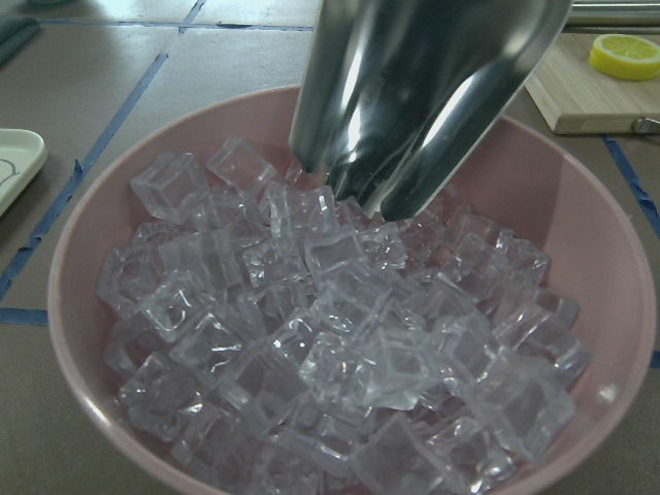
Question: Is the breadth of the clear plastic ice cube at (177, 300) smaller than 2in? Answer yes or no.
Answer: yes

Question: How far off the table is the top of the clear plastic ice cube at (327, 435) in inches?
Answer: It reaches 2.1in.

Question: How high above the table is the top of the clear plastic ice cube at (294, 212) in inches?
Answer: It reaches 2.7in.

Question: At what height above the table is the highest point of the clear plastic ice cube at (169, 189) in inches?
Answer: Its top is 3.4in up.

